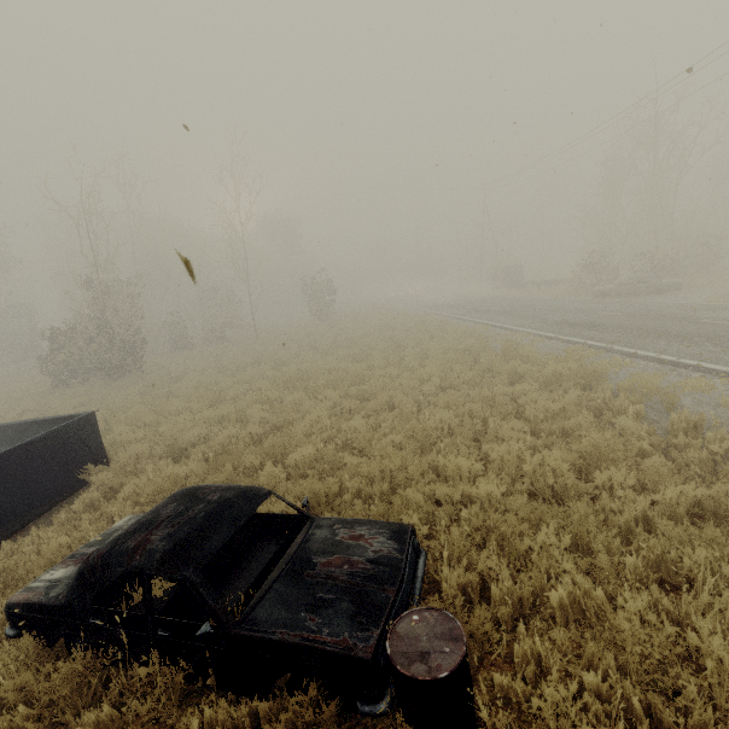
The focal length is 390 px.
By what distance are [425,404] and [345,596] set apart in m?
6.91

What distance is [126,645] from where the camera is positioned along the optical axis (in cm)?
363

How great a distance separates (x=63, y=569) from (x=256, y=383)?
10.5 meters

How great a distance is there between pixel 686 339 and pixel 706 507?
841 centimetres

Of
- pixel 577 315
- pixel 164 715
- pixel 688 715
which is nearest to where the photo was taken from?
pixel 688 715

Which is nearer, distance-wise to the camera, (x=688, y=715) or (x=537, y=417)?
(x=688, y=715)

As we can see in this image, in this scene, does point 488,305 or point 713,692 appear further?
point 488,305

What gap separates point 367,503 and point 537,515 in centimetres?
252

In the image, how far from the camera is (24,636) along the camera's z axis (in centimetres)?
400

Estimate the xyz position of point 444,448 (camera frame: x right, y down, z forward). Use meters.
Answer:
(1.52, 1.59, 7.28)

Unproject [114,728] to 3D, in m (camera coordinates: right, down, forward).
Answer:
(-2.20, 3.20, 3.41)

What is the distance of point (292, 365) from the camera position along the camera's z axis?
1670 cm

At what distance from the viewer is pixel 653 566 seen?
155 inches

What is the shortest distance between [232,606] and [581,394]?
744cm

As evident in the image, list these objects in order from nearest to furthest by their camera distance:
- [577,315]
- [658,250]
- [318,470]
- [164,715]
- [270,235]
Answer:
[164,715]
[318,470]
[577,315]
[658,250]
[270,235]

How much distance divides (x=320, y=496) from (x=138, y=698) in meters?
2.80

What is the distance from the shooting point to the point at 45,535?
6.39m

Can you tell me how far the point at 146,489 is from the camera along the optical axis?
6.83 m

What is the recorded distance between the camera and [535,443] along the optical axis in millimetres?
6743

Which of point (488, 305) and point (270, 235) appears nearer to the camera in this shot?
point (488, 305)

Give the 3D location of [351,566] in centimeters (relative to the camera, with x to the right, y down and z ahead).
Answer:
(-12, 188, 359)

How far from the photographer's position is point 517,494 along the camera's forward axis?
5.27 metres
